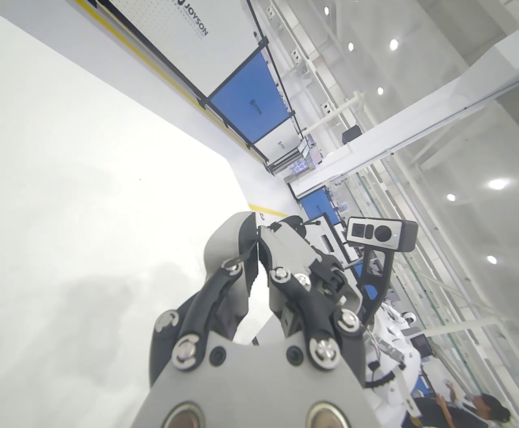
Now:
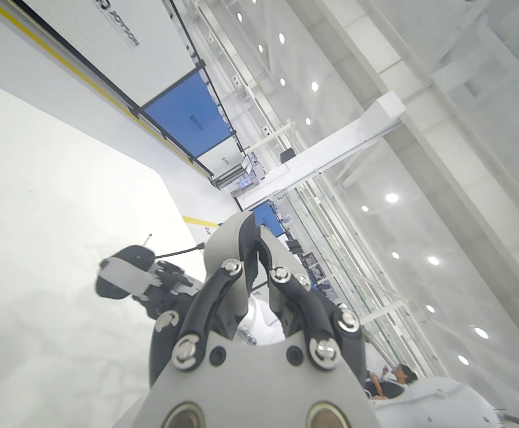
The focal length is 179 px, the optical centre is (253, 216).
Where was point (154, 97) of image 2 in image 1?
[219, 86]
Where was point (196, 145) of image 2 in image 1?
[254, 130]
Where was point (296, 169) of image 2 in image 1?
[360, 150]
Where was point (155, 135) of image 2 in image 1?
[219, 124]
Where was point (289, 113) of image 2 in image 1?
[356, 83]
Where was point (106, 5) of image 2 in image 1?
[182, 1]
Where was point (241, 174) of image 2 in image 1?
[297, 158]
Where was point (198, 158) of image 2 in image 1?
[255, 144]
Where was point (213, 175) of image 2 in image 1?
[268, 160]
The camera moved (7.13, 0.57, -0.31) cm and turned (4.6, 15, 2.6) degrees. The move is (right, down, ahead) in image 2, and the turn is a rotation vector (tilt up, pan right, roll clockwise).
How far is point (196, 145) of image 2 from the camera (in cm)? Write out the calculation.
In image 1: (254, 130)
Lens distortion: small
Without the rotation = (254, 130) rotated by (-4.6, -15, -2.6) degrees = (203, 146)
Shift in x = 203 - 196 = 7 px, too small to triangulate
Estimated depth ≈ 217.7 cm
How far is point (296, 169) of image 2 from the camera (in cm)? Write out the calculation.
In image 1: (360, 150)
Lens distortion: small
Without the rotation = (360, 150) rotated by (-4.6, -15, -2.6) degrees = (300, 169)
Shift in x = 300 - 296 = 4 px, too small to triangulate
Estimated depth ≈ 302.9 cm
